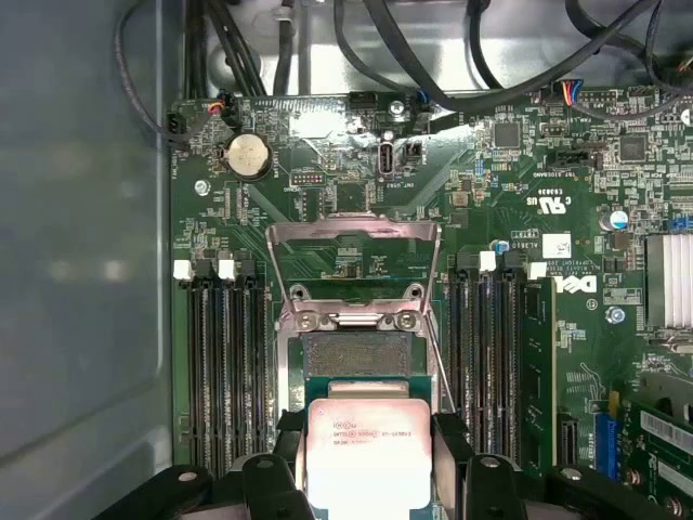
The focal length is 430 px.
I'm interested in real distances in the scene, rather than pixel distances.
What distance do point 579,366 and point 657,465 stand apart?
4.9 centimetres

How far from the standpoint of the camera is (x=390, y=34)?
0.151 metres

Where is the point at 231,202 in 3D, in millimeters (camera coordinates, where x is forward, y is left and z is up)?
(209, 56, 31)

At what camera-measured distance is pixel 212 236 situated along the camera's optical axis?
0.209 m

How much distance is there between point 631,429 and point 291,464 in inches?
5.94

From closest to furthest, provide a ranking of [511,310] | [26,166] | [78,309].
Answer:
[26,166] → [78,309] → [511,310]

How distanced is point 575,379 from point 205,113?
0.720 feet

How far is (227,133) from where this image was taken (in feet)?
0.688

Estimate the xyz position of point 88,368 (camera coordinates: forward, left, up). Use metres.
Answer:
(0.151, 0.092, -0.037)

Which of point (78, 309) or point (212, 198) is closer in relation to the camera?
point (78, 309)

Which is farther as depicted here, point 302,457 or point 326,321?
point 326,321

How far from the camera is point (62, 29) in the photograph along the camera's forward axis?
14.0 cm

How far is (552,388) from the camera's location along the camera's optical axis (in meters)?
0.168

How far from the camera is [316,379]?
5.94 inches

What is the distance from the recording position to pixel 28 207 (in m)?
0.125

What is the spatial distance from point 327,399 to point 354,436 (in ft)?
0.050

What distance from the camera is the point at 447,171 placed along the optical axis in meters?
0.204
